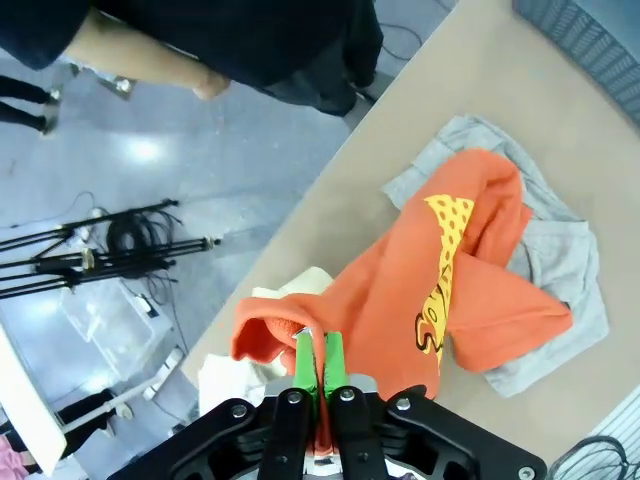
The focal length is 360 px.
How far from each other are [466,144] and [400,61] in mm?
1032

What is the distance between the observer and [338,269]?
506mm

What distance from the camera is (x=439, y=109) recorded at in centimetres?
43.1

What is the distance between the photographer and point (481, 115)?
41.4 cm

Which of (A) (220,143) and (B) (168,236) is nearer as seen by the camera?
(A) (220,143)

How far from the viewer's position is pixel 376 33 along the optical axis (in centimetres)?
77.1

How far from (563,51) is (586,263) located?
0.933ft

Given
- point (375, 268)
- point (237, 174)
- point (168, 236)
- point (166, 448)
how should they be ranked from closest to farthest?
1. point (166, 448)
2. point (375, 268)
3. point (237, 174)
4. point (168, 236)

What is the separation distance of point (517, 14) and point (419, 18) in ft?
3.249

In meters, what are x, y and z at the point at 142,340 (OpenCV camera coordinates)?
(-0.995, 0.565, 1.832)

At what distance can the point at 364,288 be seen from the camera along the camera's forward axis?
0.656 ft

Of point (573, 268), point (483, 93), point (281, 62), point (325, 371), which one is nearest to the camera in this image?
point (325, 371)

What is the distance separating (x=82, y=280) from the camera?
44.11 inches

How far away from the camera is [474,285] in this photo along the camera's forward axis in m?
0.370

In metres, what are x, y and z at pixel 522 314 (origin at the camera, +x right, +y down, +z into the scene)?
(0.238, 0.086, 0.368)

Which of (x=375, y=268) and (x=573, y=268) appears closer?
(x=375, y=268)

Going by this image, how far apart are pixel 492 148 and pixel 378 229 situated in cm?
18.4

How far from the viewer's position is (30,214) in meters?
2.181

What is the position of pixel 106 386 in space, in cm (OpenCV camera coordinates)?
(-145.5, 100.2, 204.7)

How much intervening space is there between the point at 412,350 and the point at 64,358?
9.726 feet

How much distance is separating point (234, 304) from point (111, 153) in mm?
1702

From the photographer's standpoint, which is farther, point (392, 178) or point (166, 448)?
point (392, 178)

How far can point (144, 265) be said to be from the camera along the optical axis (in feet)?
4.978
